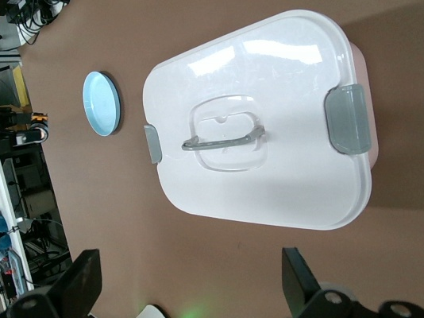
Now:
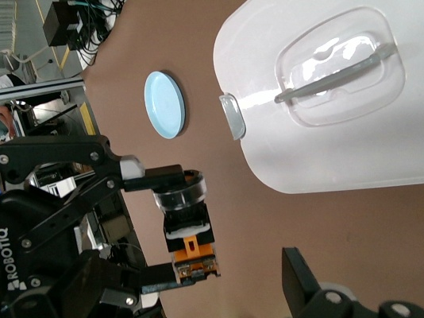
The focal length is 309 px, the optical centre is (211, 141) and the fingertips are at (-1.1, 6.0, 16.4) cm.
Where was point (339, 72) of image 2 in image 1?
[225, 141]
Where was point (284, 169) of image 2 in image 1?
[188, 195]
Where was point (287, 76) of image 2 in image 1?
[196, 126]
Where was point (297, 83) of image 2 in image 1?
[202, 135]
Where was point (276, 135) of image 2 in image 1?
[184, 168]
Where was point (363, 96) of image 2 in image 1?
[242, 157]
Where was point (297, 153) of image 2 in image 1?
[198, 185]
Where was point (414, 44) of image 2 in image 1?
[274, 133]
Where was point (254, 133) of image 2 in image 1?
[168, 161]
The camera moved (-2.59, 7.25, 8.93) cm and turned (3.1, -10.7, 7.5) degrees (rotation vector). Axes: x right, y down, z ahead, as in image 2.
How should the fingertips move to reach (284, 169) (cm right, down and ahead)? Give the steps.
Same point in image 1: (188, 195)
Lens distortion: small
With the camera's turn undone = (188, 195) rotated by (-3.1, 10.7, -7.5) degrees = (254, 212)
Shift in y = 212 - 169 = 43 px
Pixels from centre = 212 - 141 = 71 px
Depth = (focal length · move down - pixels from centre · move ahead) / shift = (309 · 7.25 - 71 · 8.93) / 43 = (2240.25 - 634.03) / 43 = 1606.22 / 43 = 37.4 cm
Right of the camera = (x - centre x) · depth / focal length = (284 - 211) · 37.4 / 309 = 8.8 cm
Down from the camera = (y - centre y) · depth / focal length = (169 - 141) · 37.4 / 309 = 3.4 cm
From the fingertips = (right, down, depth) - fingertips = (8.8, 3.4, 37.4) - (-1.1, 6.0, 16.4) = (9.9, -2.6, 21.0) cm
Between the fingers? no
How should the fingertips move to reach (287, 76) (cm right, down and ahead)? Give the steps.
Same point in image 1: (196, 126)
Lens distortion: small
With the camera's turn undone = (196, 126) rotated by (-3.1, 10.7, -7.5) degrees = (253, 141)
Shift in y = 141 - 76 = 65 px
Pixels from centre = 141 - 141 = 0 px
Depth = (focal length · move down - pixels from centre · move ahead) / shift = (309 · 7.25 - 0 · 8.93) / 65 = (2240.25 - 0) / 65 = 2240.25 / 65 = 34.5 cm
Right of the camera = (x - centre x) · depth / focal length = (287 - 211) · 34.5 / 309 = 8.5 cm
Down from the camera = (y - centre y) · depth / focal length = (76 - 141) · 34.5 / 309 = -7.3 cm
From the fingertips = (right, down, depth) - fingertips = (8.5, -7.3, 34.5) - (-1.1, 6.0, 16.4) = (9.6, -13.3, 18.1) cm
Between the fingers? no
